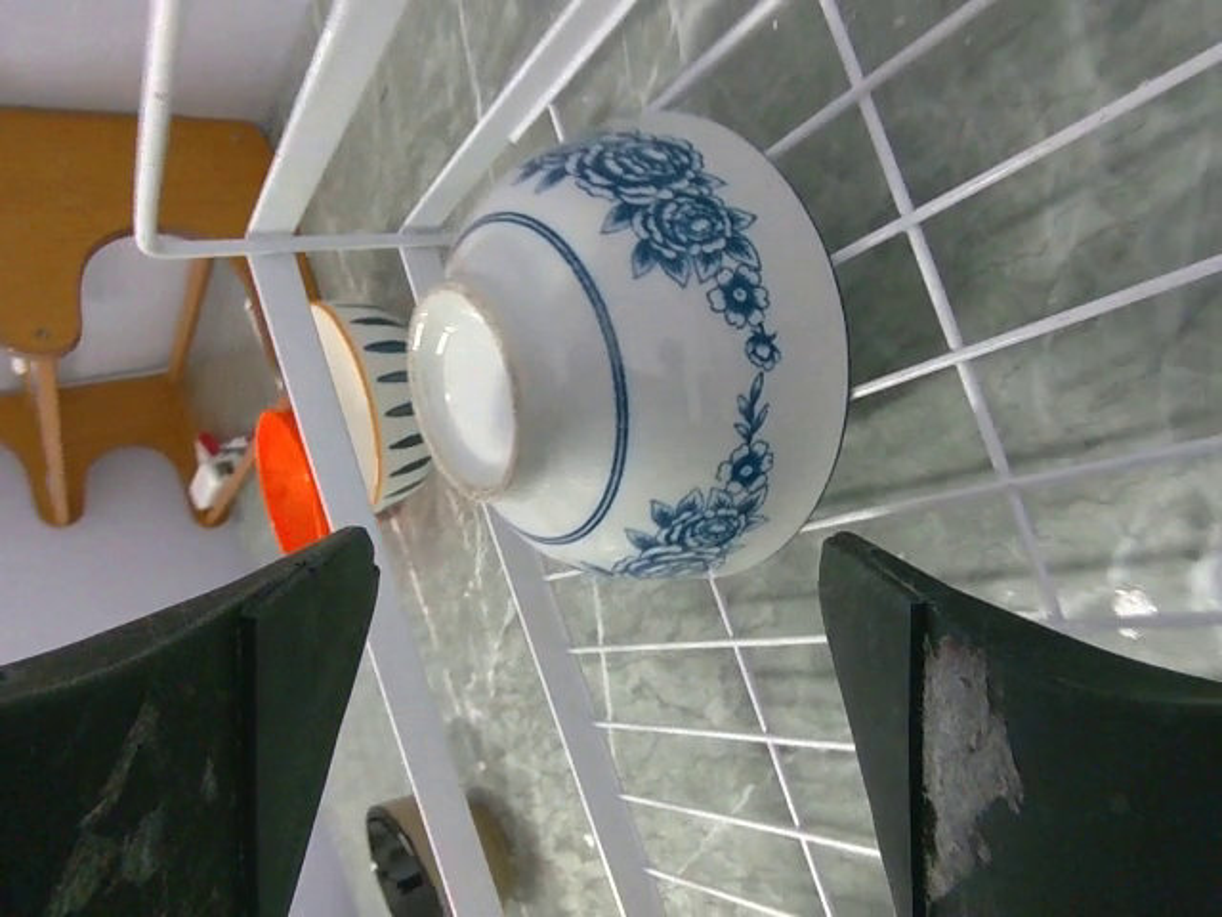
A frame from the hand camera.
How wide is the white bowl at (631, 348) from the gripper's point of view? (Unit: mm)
98
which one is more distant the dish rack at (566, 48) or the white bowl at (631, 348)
dish rack
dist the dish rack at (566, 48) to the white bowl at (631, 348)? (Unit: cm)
9.8
